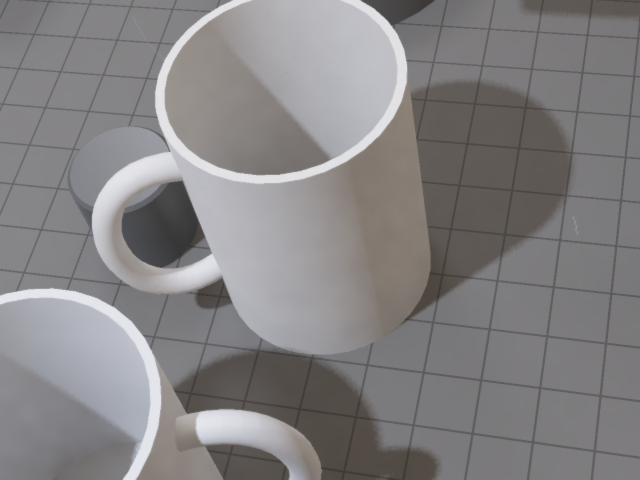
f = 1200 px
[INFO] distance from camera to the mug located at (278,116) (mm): 457
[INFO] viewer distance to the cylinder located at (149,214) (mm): 459
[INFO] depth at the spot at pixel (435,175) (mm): 494
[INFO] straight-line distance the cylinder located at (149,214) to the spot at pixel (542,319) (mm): 155
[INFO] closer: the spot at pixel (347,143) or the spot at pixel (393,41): spot at pixel (393,41)
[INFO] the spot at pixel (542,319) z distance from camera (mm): 450
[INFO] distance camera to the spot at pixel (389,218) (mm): 402
